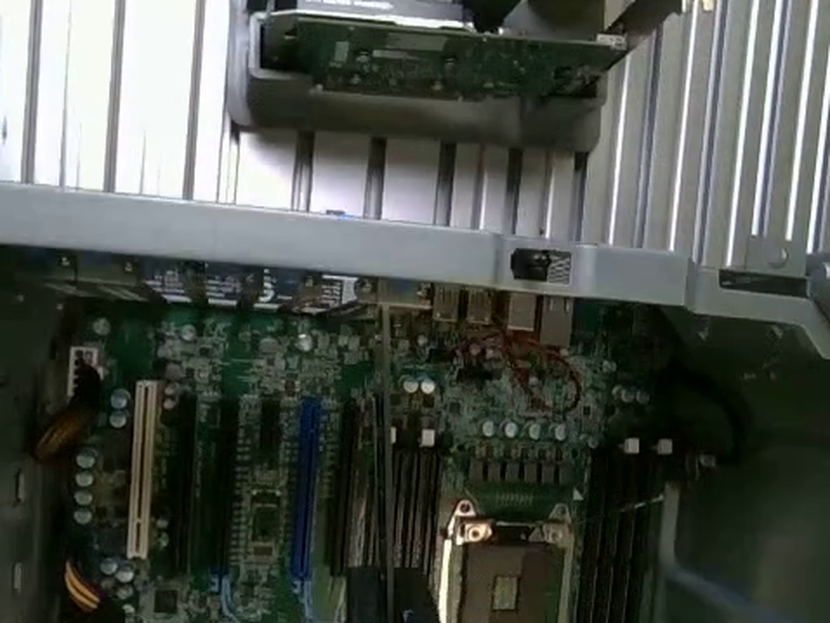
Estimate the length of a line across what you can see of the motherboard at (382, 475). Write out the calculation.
Actual span ~ 27.8 cm
Edge pixels: (65, 489), (587, 467)
Apparent span = sqrt((587 - 65)**2 + (489 - 467)**2) = 522 px
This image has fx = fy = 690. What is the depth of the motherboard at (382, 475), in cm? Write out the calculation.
Depth = focal length * actual span / apparent span = 690 * 27.8 / 522 = 36.7 cm
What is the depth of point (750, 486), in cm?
33.3
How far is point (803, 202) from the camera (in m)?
0.416
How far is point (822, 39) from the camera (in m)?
0.414
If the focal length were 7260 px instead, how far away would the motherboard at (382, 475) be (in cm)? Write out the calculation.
Depth = focal length * actual span / apparent span = 7260 * 27.8 / 522 = 386.6 cm
